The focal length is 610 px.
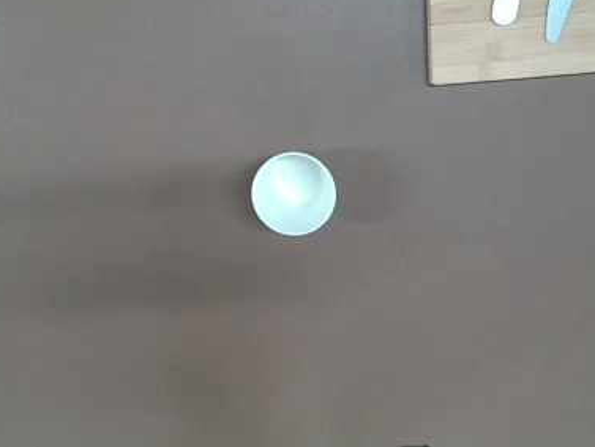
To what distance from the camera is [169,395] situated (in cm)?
70.3

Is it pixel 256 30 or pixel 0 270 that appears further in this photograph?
pixel 0 270

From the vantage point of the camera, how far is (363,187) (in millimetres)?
637

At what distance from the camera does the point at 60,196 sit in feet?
2.120

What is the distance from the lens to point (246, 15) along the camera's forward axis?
0.596m

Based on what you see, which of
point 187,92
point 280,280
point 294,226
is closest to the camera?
point 294,226

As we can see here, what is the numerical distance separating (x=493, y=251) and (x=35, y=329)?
0.517 m

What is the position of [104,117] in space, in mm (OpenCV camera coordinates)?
(-200, -110, 624)

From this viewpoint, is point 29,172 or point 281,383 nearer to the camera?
point 29,172

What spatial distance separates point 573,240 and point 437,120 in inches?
7.50

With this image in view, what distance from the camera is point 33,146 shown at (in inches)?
24.91

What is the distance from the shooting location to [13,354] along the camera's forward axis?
2.282 ft

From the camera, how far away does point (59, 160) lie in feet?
2.087

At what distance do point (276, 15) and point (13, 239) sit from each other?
0.374 meters

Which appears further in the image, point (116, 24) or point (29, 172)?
point (29, 172)

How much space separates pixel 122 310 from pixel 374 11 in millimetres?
414

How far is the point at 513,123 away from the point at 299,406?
0.384 meters

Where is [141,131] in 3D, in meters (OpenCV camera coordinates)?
(-0.162, -0.095, 0.627)

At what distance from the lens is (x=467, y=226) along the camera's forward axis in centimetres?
64.4

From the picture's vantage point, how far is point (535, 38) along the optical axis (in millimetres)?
585

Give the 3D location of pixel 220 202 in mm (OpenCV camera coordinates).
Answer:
(-82, -22, 645)

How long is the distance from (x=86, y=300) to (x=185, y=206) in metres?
0.163

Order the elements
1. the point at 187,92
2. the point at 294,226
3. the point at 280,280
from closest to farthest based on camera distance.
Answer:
the point at 294,226, the point at 187,92, the point at 280,280
